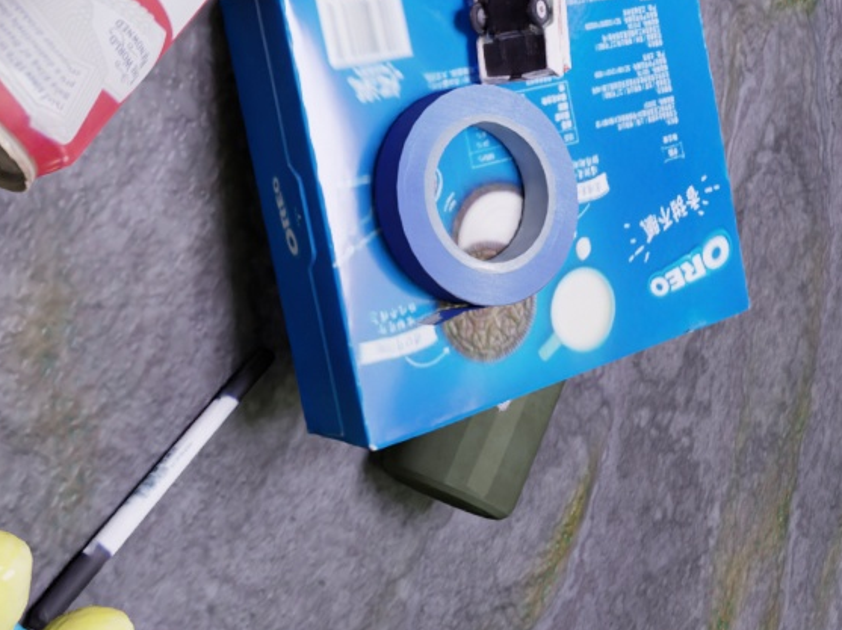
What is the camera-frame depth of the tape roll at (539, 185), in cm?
57.7
